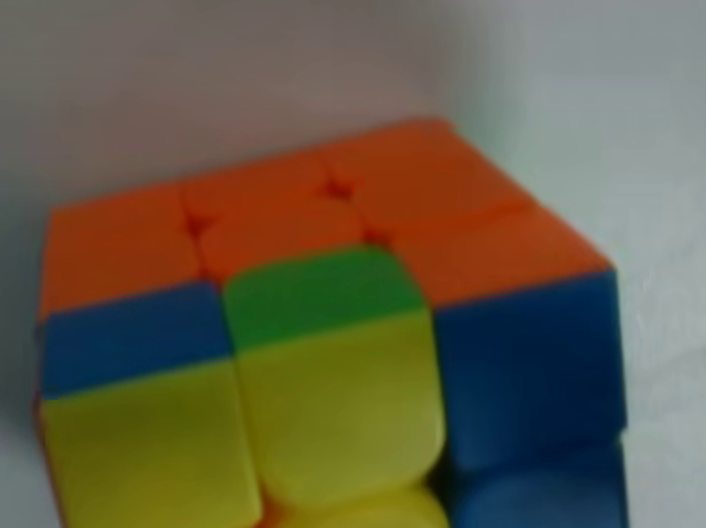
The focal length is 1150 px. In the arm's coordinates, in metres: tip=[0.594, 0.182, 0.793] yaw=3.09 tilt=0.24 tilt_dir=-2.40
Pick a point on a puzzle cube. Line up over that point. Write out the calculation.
Puzzle cube: at (331, 406)
Where the gripper would land: (341, 488)
Error right in the image ≈ -0.002 m
Error up in the image ≈ 0.013 m
Image right, in the arm's axes = (cos(yaw), sin(yaw)) = (cos(3.09), sin(3.09)) = (-0.999, 0.052)
Image up, in the arm's axes = (-sin(yaw), cos(yaw)) = (-0.052, -0.999)
Move = error right · image right + error up · image up = -0.002 · (-0.999, 0.052) + 0.013 · (-0.052, -0.999) = (0.001, -0.013) m
Goal = tip + move = (0.594, 0.182) + (0.001, -0.013) = (0.595, 0.169) m
Length of the move = √(0.001² + (-0.013)²) = 0.013 m
Already lined up (within 0.02 m)? 0.013 < 0.02, so yes
